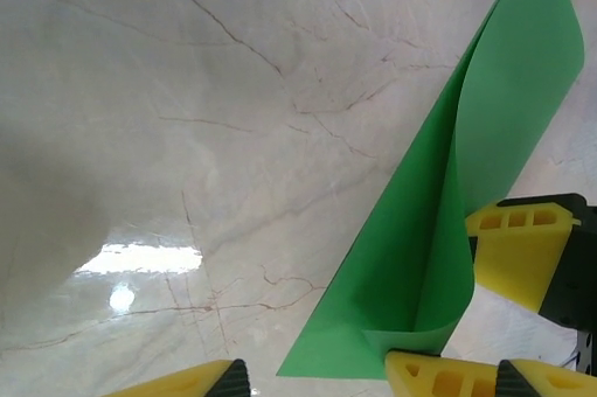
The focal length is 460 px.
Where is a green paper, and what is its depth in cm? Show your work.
Location: (398, 294)
Edges: (350, 377), (569, 2)
Span in the image = sqrt((569 - 350)^2 + (377 - 2)^2) = 434 px
True span ≈ 20.1 cm
Depth = focal length * true span / span in the image = 460 * 20.1 / 434 = 21.3 cm
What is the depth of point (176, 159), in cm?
10.3
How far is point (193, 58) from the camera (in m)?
0.10
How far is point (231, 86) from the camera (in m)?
0.11
